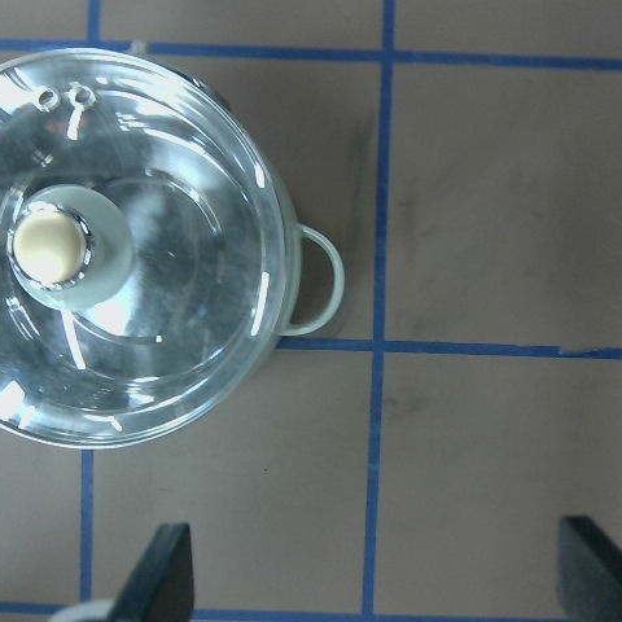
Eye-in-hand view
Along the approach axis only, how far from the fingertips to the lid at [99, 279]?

0.177 metres.

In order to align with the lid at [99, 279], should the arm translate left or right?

Left.

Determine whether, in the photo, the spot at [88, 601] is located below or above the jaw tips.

Below.

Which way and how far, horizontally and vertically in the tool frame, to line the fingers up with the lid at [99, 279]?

0.137 metres to the left, then 0.060 metres up.

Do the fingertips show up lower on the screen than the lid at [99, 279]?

Yes.

